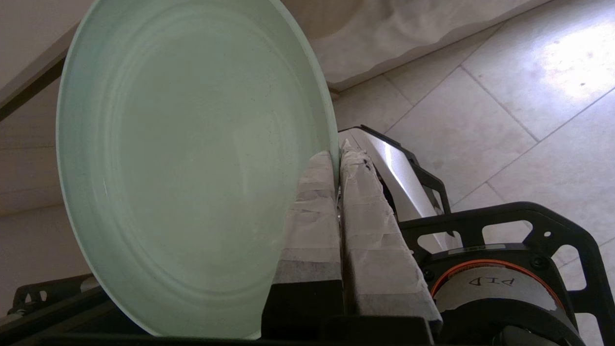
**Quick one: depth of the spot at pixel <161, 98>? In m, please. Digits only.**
0.210

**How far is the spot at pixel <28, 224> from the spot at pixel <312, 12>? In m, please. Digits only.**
1.239

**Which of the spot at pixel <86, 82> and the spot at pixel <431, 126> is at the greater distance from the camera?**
spot at pixel <431, 126>

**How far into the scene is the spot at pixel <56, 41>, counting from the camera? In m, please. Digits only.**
0.320

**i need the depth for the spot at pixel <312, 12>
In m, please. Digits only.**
0.653

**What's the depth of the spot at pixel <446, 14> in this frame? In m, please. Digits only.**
0.624

